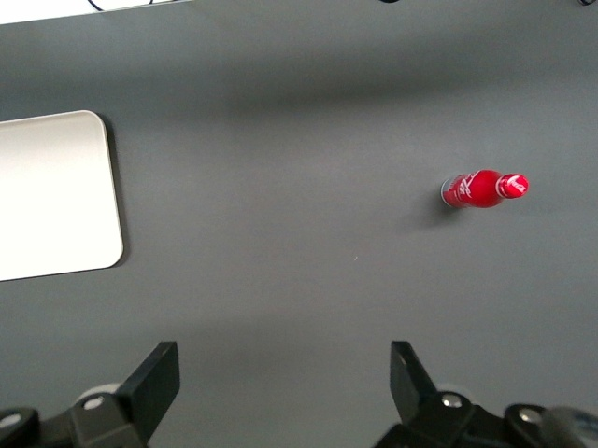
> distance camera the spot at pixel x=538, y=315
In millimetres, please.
591 millimetres
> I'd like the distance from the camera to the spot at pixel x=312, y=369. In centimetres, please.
60.6 centimetres
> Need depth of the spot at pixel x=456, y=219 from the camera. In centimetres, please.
58.9 centimetres
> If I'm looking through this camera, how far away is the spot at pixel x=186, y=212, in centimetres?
60.4 centimetres
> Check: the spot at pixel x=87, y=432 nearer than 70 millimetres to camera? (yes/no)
No
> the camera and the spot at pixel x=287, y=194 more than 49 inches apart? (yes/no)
No
